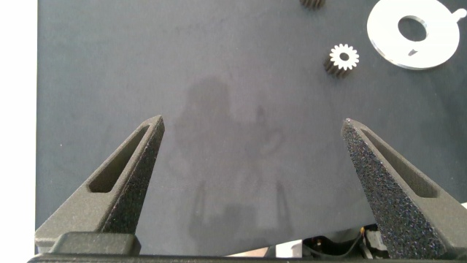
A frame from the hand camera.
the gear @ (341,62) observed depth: 34 centimeters
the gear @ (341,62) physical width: 4 centimeters
